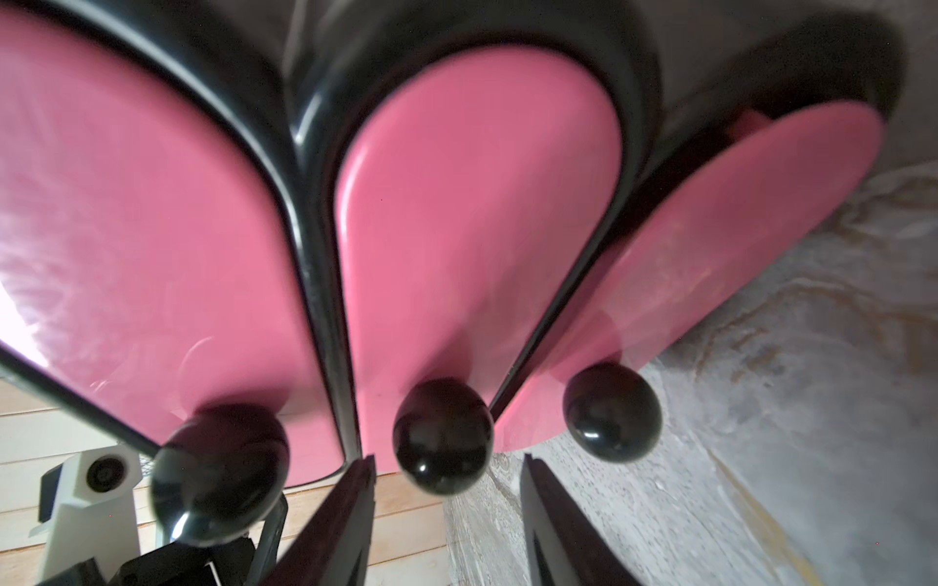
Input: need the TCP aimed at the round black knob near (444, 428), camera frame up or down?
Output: up
